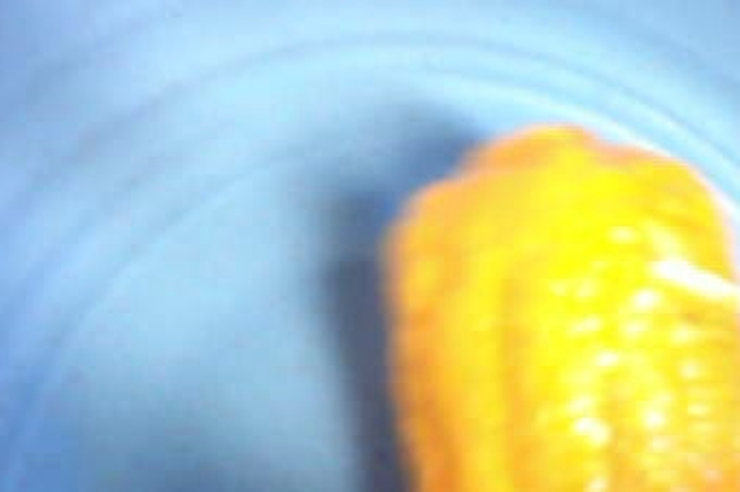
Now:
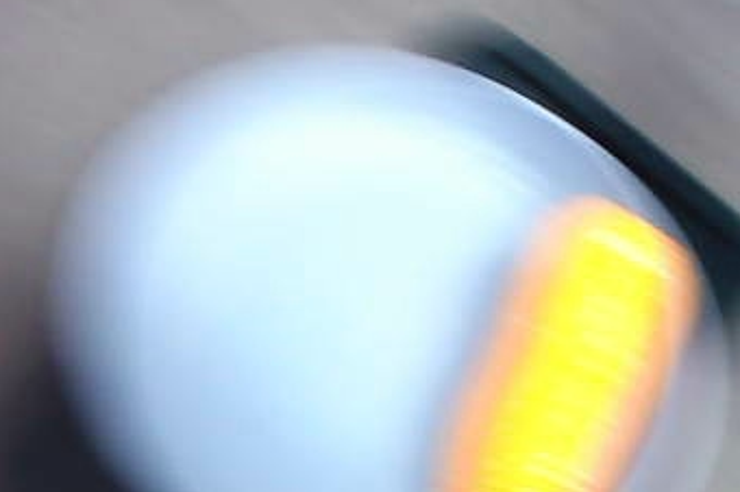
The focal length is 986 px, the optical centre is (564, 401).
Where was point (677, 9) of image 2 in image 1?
out of view
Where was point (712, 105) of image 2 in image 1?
out of view
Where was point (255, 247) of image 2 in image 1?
out of view
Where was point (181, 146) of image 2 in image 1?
out of view
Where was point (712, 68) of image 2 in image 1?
out of view
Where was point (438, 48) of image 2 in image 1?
out of view
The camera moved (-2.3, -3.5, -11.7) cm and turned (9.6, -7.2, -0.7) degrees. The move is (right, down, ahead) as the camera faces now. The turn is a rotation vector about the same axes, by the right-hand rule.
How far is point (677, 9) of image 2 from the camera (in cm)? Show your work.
In image 1: out of view, so can't triangulate
Depth ≈ 45.5 cm
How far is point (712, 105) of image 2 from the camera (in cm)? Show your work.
In image 1: out of view, so can't triangulate
Depth ≈ 43.9 cm
